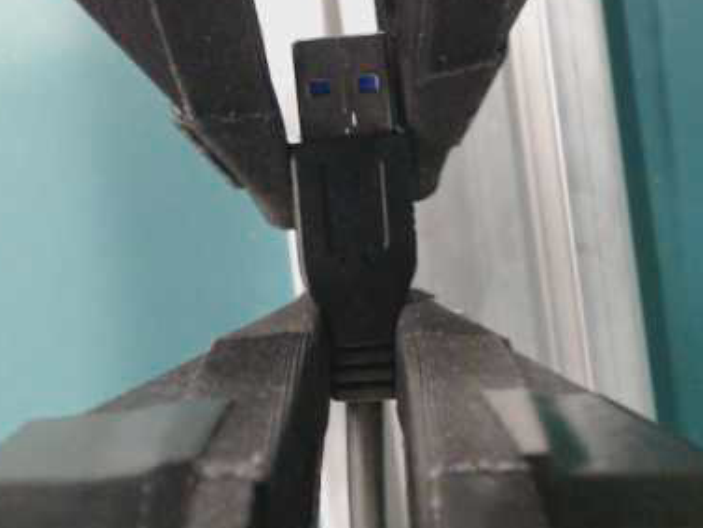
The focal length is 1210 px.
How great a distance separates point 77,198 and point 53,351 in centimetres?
3.0

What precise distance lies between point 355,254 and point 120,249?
0.094 m

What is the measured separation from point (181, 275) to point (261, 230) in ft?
0.059

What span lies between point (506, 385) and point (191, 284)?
5.38 inches

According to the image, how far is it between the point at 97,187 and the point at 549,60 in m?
0.091

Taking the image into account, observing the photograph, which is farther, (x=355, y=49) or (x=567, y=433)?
(x=355, y=49)

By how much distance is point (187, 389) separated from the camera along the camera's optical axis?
4.26 inches

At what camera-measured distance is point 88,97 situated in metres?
0.242

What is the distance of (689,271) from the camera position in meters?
0.234

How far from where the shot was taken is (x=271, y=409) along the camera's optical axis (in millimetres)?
100

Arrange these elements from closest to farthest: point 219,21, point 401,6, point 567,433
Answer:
point 567,433 → point 219,21 → point 401,6

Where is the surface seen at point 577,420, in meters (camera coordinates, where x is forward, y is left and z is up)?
(0.096, -0.018, -0.013)

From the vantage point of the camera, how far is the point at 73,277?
0.240m

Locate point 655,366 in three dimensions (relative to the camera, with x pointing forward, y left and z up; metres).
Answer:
(0.233, -0.059, -0.020)

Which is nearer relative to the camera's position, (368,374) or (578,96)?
(368,374)

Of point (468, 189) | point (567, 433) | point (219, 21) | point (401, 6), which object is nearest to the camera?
point (567, 433)

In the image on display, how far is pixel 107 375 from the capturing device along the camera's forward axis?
23.8 cm

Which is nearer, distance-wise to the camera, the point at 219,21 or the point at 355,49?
the point at 219,21

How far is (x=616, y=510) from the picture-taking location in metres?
0.077

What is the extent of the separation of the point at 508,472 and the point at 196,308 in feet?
0.527

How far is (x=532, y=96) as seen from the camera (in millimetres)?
228

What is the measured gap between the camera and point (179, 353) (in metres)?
0.238

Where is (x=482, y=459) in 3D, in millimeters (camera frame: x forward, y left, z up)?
(86, -9, -14)
